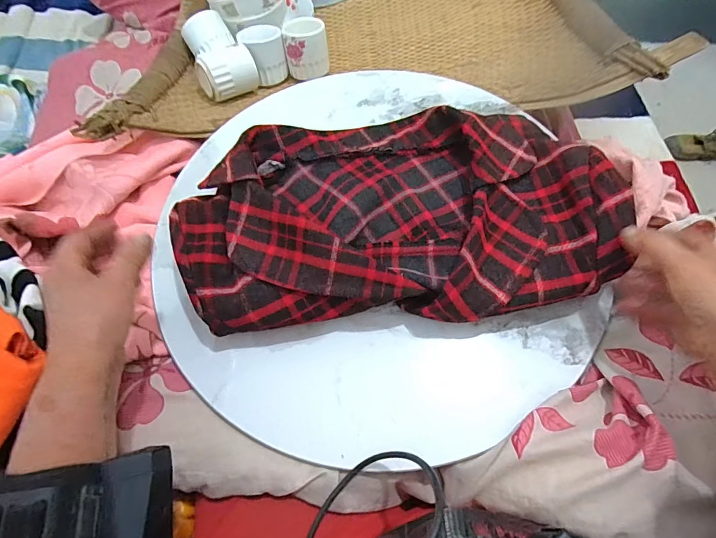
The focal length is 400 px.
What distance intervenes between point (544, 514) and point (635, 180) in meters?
0.398

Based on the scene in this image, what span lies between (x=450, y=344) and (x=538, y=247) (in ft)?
0.395

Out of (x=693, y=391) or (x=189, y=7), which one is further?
(x=189, y=7)

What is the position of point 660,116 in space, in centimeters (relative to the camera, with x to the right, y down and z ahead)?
(113.4, -57.3, 149.1)

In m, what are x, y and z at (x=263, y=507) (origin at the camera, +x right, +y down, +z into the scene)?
(-0.080, 0.201, 0.335)

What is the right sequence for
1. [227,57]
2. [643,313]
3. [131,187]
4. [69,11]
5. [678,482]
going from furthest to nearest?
[69,11]
[227,57]
[131,187]
[643,313]
[678,482]

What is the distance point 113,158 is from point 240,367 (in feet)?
1.046

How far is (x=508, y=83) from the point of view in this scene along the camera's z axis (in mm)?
553

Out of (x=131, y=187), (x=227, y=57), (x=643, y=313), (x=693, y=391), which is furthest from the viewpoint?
(x=227, y=57)

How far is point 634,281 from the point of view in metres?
0.396

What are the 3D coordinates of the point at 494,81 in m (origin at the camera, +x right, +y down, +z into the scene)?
(0.193, -0.265, 0.561)

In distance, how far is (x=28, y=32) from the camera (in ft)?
3.123

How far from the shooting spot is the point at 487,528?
26.5 centimetres

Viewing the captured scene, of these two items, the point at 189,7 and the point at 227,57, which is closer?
the point at 227,57

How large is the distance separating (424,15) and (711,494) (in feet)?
2.437

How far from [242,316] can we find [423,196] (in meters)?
0.214

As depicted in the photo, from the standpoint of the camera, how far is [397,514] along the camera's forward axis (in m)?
0.364

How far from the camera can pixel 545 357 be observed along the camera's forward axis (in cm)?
36.8

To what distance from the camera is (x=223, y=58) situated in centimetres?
55.6

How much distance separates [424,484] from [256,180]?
323 mm

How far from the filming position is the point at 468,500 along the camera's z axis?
1.082 feet

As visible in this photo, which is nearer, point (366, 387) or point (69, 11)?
point (366, 387)

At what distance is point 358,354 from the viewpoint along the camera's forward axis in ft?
1.230
